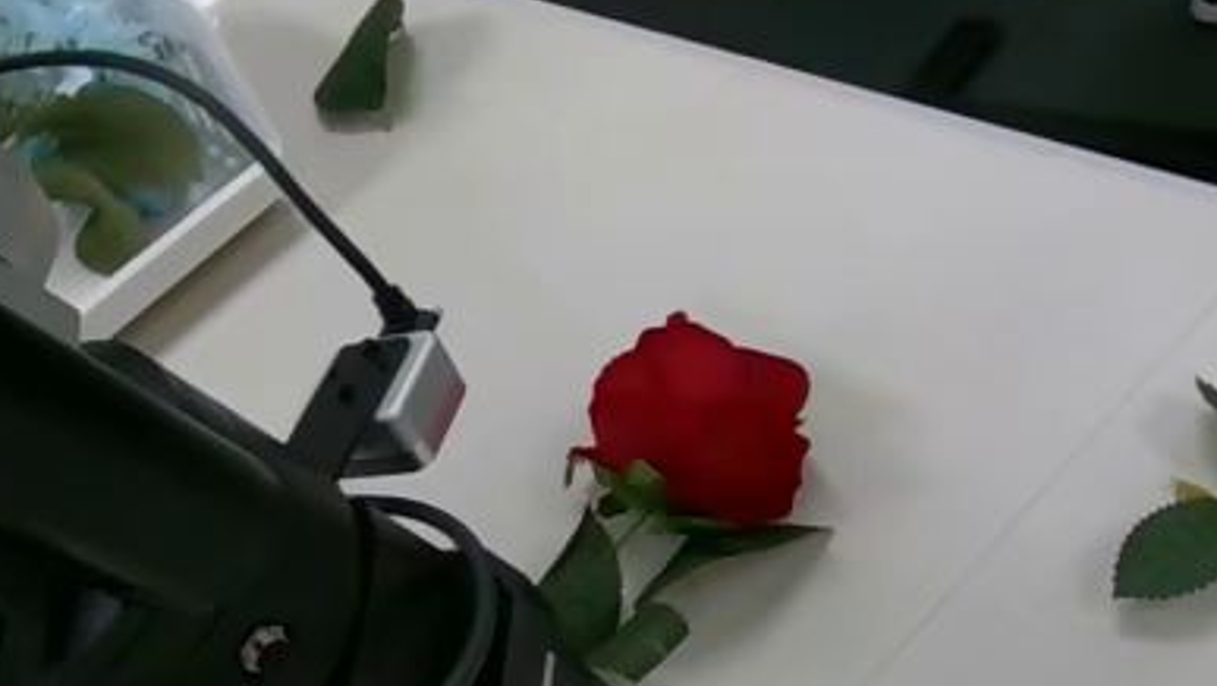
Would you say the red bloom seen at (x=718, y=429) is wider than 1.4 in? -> Yes.
